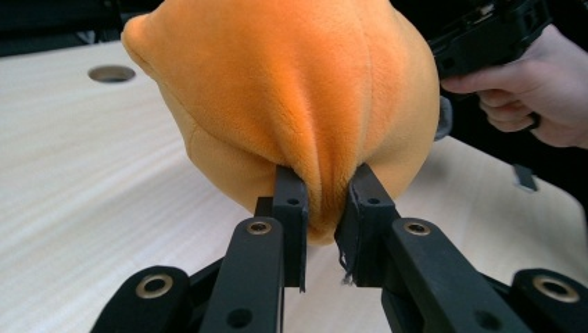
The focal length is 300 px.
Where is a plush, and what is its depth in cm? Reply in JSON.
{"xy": [297, 79], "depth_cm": 8.1}
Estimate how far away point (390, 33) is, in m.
0.088
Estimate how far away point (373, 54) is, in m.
0.085
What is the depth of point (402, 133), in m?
0.102
